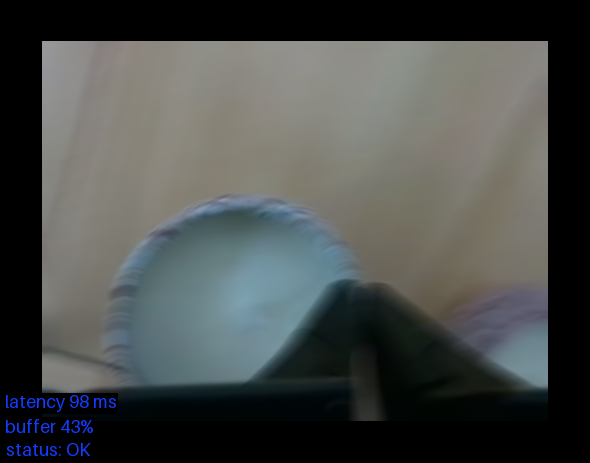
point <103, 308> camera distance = 16.2cm
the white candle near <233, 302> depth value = 12.1cm
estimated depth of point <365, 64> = 15.8cm
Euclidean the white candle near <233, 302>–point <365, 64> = 10.2cm
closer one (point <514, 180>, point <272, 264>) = Point <272, 264>
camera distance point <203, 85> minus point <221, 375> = 3.4cm
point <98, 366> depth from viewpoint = 16.6cm
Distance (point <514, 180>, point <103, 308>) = 17.2cm
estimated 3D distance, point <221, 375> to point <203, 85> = 10.1cm
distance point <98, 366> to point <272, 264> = 9.4cm
